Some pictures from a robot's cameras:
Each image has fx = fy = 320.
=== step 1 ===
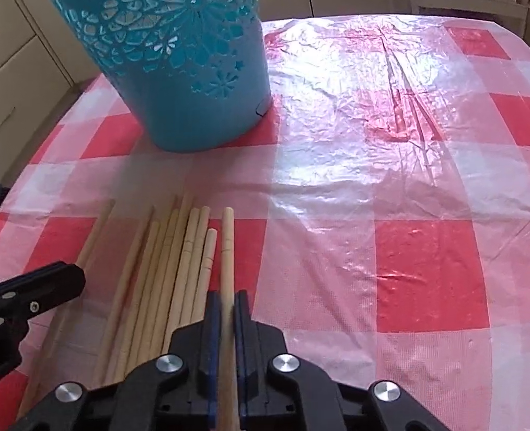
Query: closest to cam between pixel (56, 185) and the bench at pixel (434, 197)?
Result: The bench at pixel (434, 197)
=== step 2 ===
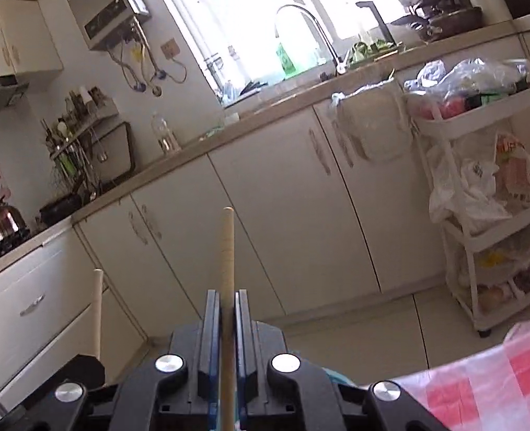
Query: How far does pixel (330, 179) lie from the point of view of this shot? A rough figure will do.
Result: ~97 centimetres
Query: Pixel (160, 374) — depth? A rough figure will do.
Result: ~7 centimetres
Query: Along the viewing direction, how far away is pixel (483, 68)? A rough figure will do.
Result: ~52 centimetres
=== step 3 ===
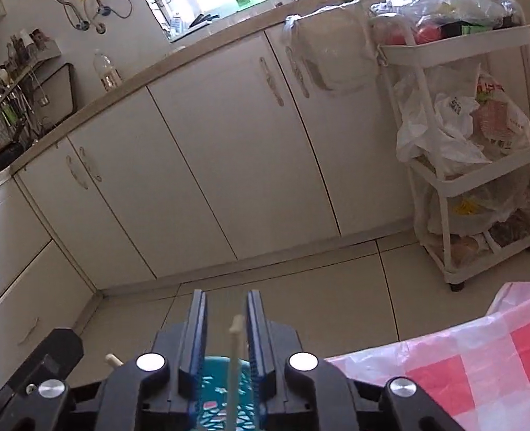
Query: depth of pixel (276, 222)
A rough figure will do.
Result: ~105 centimetres
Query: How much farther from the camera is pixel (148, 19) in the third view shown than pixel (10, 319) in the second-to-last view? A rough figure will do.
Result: 34 centimetres
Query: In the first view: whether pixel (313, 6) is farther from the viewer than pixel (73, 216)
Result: Yes
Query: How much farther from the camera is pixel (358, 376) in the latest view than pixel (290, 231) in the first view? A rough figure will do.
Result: 10 centimetres
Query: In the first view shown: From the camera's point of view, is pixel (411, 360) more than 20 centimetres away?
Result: No
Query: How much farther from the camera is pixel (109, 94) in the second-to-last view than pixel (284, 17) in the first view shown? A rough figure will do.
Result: 63 centimetres
